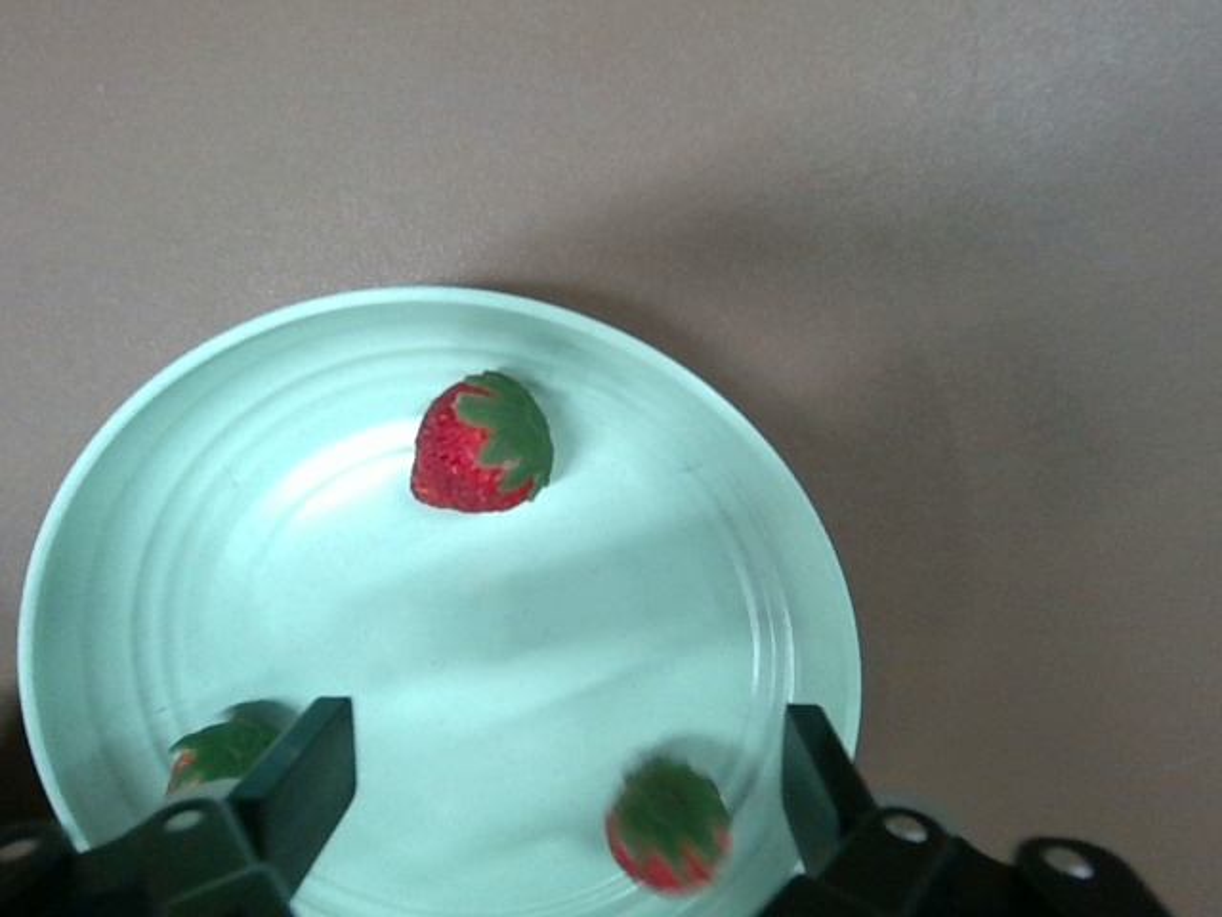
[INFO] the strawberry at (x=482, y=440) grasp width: 3cm.
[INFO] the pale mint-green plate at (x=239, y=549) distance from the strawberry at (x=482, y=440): 8cm.
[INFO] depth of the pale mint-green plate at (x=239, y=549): 19cm.
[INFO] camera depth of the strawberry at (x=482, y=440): 16cm.
